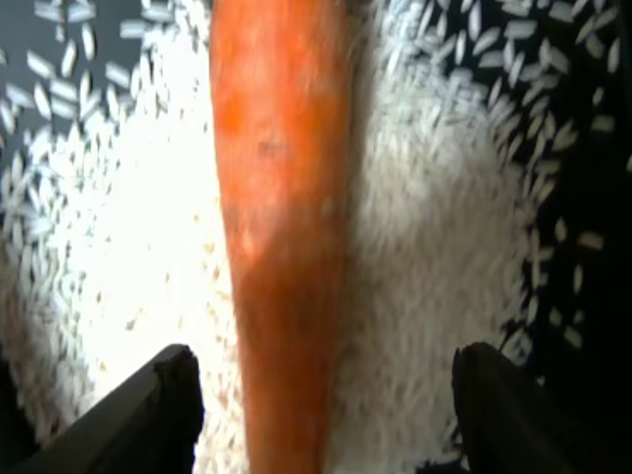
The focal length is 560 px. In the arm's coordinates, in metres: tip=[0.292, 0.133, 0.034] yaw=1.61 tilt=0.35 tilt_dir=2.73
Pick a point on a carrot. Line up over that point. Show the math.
Carrot: at (281, 72)
Going straight down, the gripper lands at: (302, 325)
Offset right in the image ≈ -0.005 m
Offset up in the image ≈ 0.051 m
Image right, in the arm's axes = (cos(yaw), sin(yaw)) = (cos(1.61), sin(1.61)) = (-0.039, 0.999)
Image up, in the arm's axes = (-sin(yaw), cos(yaw)) = (-0.999, -0.039)
Move = offset right × image right + offset up × image up = -0.005 × (-0.039, 0.999) + 0.051 × (-0.999, -0.039) = (-0.051, -0.007) m
New position = tip + move = (0.292, 0.133) + (-0.051, -0.007) = (0.241, 0.126) m
Distance to move = √((-0.051)² + (-0.007)²) = 0.051 m
Lined up before moving (within 0.02 m)? 0.051 ≥ 0.02, so no
